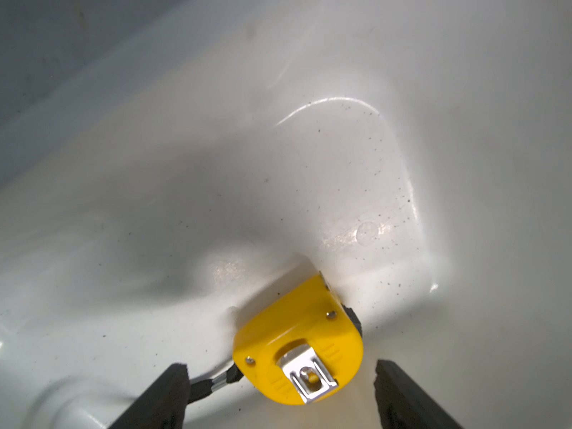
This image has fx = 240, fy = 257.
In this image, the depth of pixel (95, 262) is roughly 104 mm.
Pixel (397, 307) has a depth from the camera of 132 mm.
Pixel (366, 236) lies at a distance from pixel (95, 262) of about 125 mm.
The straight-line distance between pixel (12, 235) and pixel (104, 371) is 76 mm.
